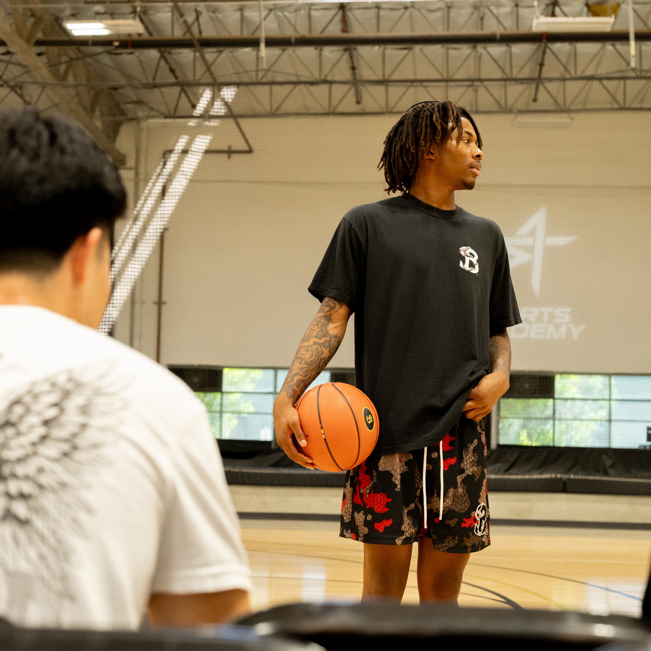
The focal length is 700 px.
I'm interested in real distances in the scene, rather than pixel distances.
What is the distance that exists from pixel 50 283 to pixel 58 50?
995 centimetres

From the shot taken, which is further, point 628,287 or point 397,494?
point 628,287

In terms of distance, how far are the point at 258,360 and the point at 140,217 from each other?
2803mm

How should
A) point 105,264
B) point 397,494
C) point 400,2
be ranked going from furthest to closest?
point 400,2
point 397,494
point 105,264

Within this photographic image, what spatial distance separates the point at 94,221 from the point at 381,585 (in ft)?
4.61

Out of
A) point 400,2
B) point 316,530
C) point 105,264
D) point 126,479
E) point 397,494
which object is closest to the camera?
point 126,479

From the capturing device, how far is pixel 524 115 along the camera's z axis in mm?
10328

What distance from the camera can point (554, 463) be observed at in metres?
8.82

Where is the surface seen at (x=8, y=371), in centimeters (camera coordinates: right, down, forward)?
(-30, 4, 67)

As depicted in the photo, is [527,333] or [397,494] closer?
[397,494]

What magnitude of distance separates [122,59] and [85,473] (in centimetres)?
1063

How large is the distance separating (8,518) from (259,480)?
826cm

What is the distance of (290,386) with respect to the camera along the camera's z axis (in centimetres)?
191

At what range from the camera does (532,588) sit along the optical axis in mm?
4367

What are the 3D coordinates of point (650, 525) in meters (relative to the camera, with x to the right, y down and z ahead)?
(3.65, 2.24, 7.88)

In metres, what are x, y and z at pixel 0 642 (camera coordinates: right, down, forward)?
(-0.19, 0.19, 0.41)

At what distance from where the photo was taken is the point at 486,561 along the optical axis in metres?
5.27

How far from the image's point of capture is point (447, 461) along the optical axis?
6.21ft

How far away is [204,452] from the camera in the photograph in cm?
69

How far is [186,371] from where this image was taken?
1033 centimetres

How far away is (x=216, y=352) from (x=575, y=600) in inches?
280

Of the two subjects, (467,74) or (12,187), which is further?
(467,74)

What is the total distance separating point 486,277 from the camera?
2049 mm
